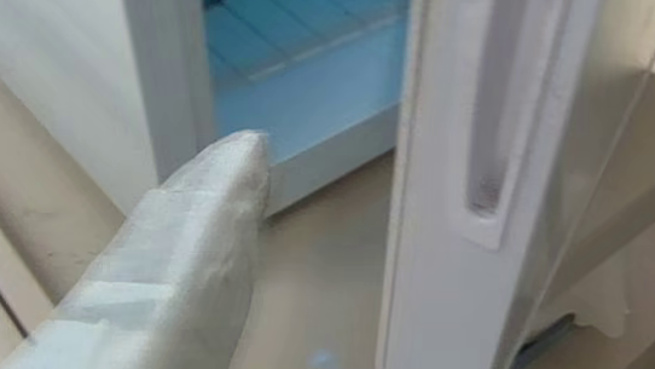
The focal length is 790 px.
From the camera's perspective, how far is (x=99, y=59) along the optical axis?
1.167 feet

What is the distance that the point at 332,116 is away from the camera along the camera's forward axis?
0.473 meters

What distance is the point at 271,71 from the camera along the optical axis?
0.498 meters

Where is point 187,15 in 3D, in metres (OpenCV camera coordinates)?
(-0.052, -0.066, 0.325)

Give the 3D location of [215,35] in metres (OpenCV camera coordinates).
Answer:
(-0.066, -0.093, 0.521)

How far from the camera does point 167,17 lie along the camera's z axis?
321 mm

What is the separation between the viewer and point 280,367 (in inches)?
16.27

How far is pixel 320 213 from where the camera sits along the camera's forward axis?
0.483 m

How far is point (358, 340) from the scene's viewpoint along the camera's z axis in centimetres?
42.5

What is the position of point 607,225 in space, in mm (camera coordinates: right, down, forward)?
(181, 27, 488)

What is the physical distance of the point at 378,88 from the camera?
493 millimetres

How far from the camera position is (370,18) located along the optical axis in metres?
0.541
